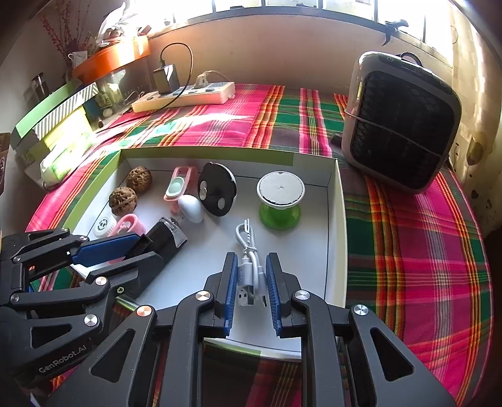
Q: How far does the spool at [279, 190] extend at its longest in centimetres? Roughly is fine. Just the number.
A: 4
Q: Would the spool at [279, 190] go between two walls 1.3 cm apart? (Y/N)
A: N
